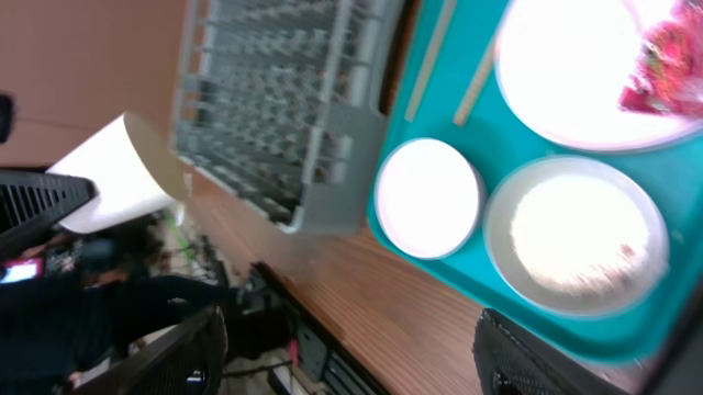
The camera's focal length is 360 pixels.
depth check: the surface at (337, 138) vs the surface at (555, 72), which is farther the surface at (337, 138)
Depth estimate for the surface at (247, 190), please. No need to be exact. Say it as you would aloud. fifty-five centimetres
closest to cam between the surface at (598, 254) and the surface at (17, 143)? the surface at (598, 254)
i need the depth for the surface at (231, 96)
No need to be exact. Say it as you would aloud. seventy-three centimetres
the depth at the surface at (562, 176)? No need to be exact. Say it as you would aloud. thirty centimetres
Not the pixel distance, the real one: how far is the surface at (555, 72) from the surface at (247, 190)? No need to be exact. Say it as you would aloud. forty-three centimetres
